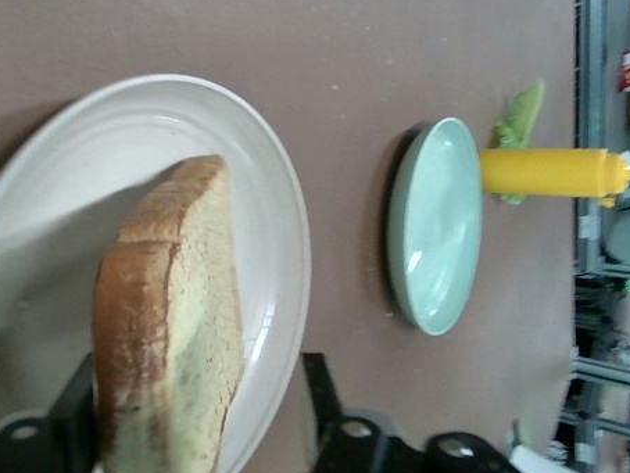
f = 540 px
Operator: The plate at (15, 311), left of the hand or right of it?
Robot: Left
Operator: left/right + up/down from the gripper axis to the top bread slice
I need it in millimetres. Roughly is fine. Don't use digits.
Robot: Six millimetres to the left, then thirty-one millimetres up
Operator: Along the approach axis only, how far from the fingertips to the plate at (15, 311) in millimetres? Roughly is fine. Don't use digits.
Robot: Twenty-four millimetres
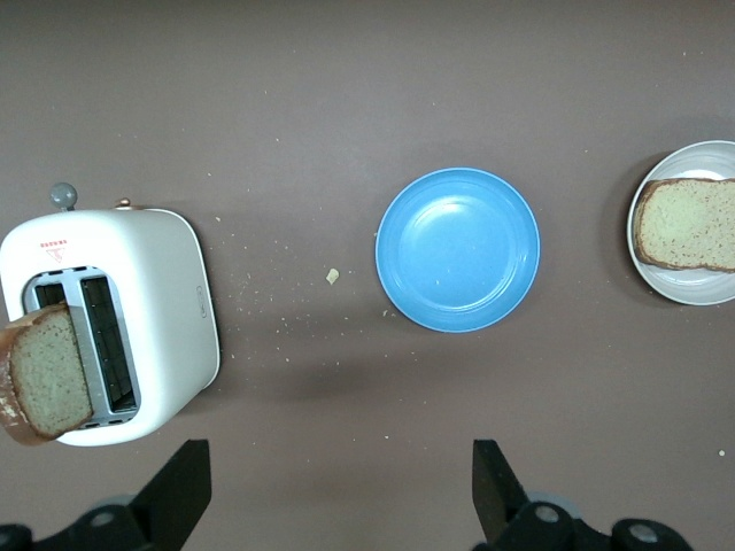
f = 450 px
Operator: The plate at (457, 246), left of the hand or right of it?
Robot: Right
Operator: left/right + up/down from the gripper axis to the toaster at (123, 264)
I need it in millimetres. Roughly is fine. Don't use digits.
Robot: Two hundred twelve millimetres to the left, then fifty-six millimetres up
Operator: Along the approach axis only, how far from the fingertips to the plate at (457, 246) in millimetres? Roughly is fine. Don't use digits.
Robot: Three hundred ninety-one millimetres
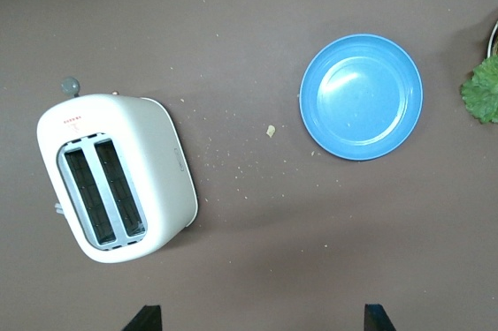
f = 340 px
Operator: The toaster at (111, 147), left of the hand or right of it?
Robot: Left
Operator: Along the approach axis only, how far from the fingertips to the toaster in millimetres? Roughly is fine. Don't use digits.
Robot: Three hundred five millimetres
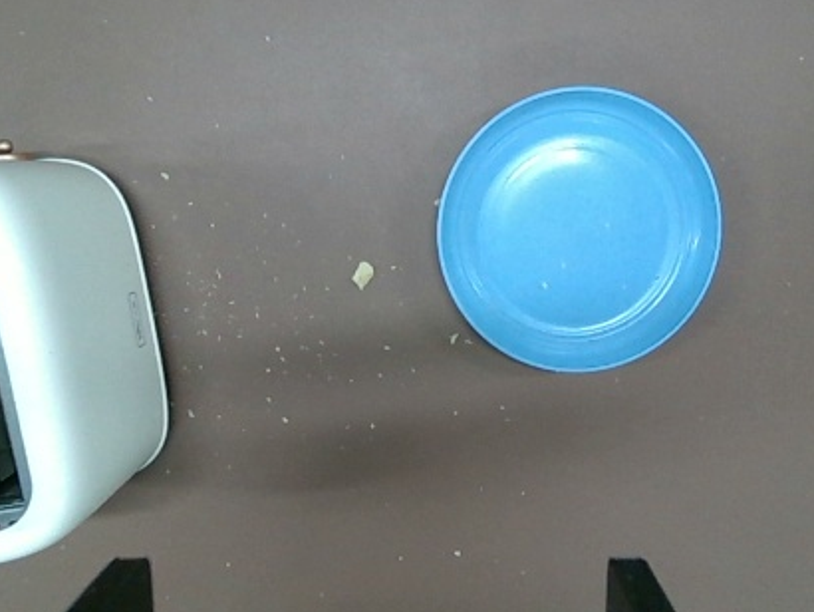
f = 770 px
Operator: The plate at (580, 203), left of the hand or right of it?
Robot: Right
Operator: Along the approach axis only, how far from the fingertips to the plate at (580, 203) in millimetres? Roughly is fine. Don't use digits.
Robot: Three hundred ninety millimetres
